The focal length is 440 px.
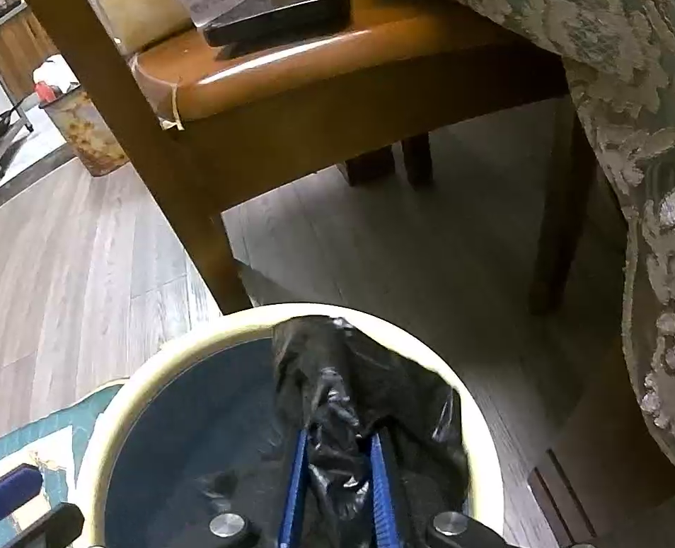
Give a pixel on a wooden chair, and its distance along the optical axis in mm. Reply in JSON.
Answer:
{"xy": [316, 67], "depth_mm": 218}

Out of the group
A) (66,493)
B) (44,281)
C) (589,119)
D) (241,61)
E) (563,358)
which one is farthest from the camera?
(44,281)

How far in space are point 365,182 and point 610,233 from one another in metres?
0.46

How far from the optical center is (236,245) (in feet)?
2.54

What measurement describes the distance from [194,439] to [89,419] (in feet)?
0.30

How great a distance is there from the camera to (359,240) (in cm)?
71.5

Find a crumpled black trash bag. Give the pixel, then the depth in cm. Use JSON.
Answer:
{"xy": [380, 385], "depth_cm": 11.9}

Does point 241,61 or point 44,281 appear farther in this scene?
point 44,281

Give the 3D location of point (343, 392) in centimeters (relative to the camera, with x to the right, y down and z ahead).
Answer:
(0.2, 3.2, 11.4)

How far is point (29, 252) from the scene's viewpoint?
986mm

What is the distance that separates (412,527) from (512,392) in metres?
0.47

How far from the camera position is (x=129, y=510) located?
9.57 inches

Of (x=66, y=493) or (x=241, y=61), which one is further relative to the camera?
(x=66, y=493)

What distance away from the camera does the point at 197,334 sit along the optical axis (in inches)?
11.40

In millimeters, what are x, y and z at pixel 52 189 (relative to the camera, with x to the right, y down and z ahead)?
(-955, -321, 1225)

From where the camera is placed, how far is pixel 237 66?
0.22m

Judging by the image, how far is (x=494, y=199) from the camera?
729 millimetres

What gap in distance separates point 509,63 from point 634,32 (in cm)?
13.9

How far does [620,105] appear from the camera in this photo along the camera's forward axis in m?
0.16
